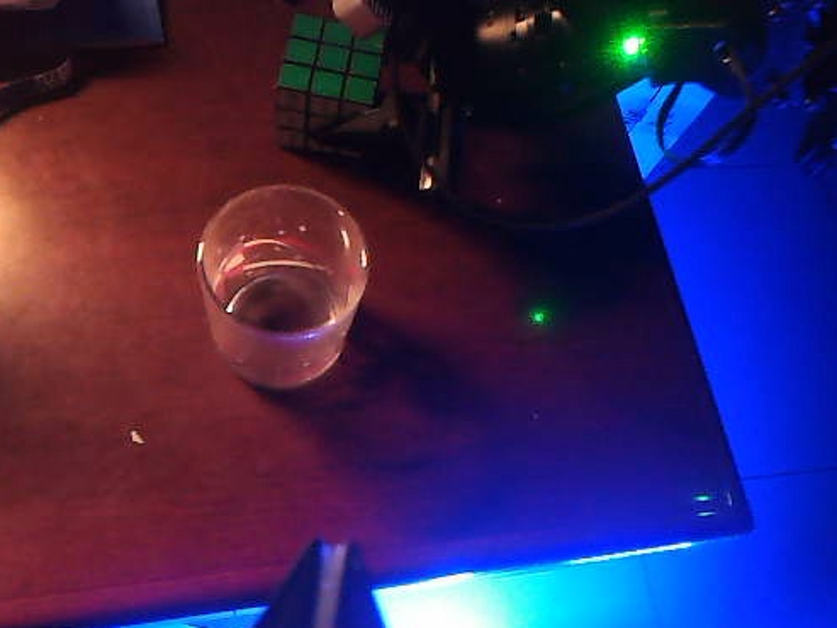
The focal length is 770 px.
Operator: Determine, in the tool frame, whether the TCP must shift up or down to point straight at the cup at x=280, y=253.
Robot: down
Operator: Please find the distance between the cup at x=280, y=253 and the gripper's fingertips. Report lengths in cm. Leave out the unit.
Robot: 34.1
